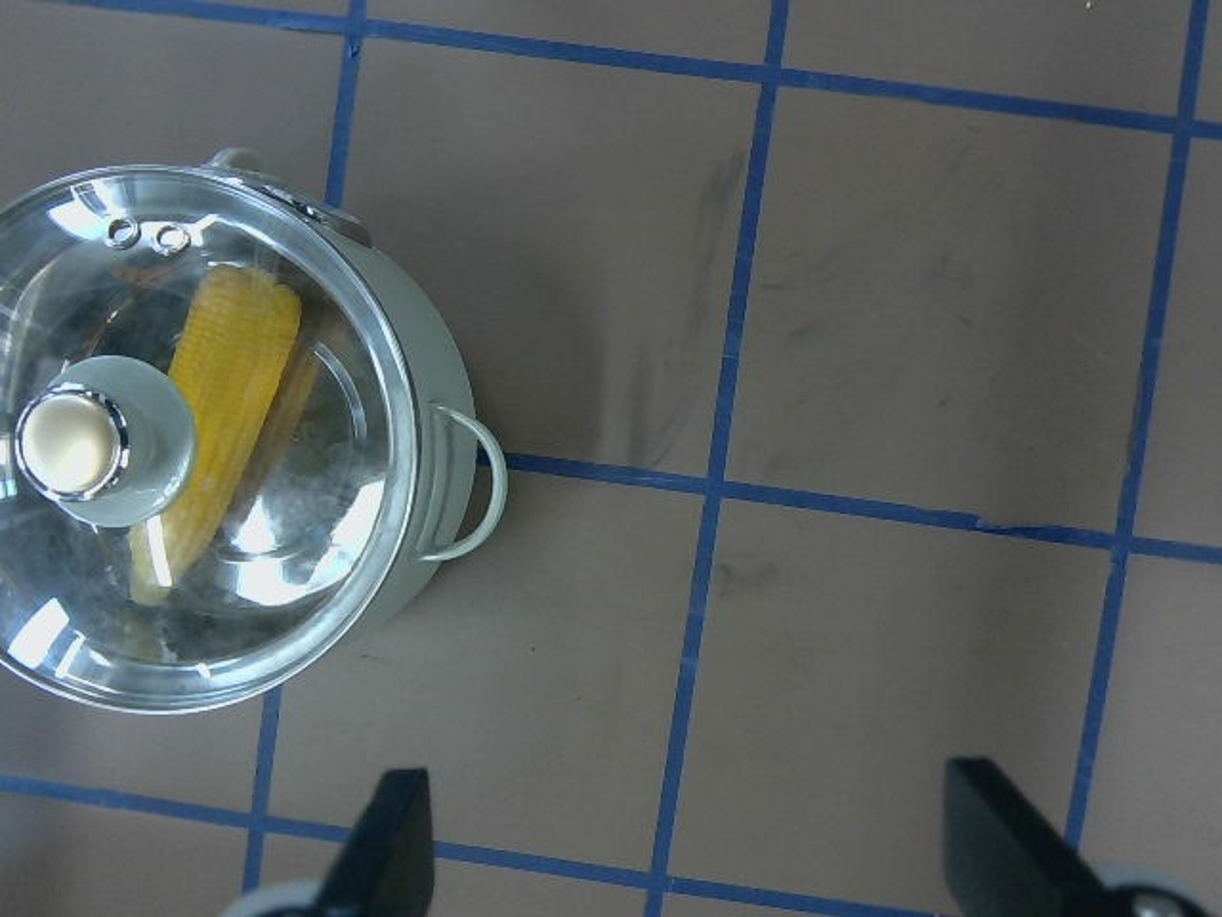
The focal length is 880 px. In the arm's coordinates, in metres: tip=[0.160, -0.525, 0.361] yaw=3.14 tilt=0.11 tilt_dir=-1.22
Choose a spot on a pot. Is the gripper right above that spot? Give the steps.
Pot: pixel (239, 434)
Where the gripper would land: (663, 566)
Offset right in the picture ≈ -0.210 m
Offset up in the picture ≈ 0.078 m
Picture right, in the arm's axes = (cos(yaw), sin(yaw)) = (cos(3.14), sin(3.14)) = (-1.000, 0.002)
Picture up, in the arm's axes = (-sin(yaw), cos(yaw)) = (-0.002, -1.000)
Move = offset right * picture right + offset up * picture up = -0.210 * (-1.000, 0.002) + 0.078 * (-0.002, -1.000) = (0.210, -0.078) m
New position = tip + move = (0.160, -0.525) + (0.210, -0.078) = (0.370, -0.603) m
Distance to move = sqrt(0.210^2 + (-0.078)^2) = 0.224 m
Lined up (within 0.02 m)? 0.224 >= 0.02, so no
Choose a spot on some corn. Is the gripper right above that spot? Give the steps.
Corn: pixel (243, 316)
Where the gripper would land: (663, 566)
Offset right in the picture ≈ -0.202 m
Offset up in the picture ≈ 0.135 m
Picture right, in the arm's axes = (cos(yaw), sin(yaw)) = (cos(3.14), sin(3.14)) = (-1.000, 0.002)
Picture up, in the arm's axes = (-sin(yaw), cos(yaw)) = (-0.002, -1.000)
Move = offset right * picture right + offset up * picture up = -0.202 * (-1.000, 0.002) + 0.135 * (-0.002, -1.000) = (0.202, -0.135) m
New position = tip + move = (0.160, -0.525) + (0.202, -0.135) = (0.362, -0.660) m
Distance to move = sqrt(0.202^2 + (-0.135)^2) = 0.243 m
Lined up (within 0.02 m)? 0.243 >= 0.02, so no
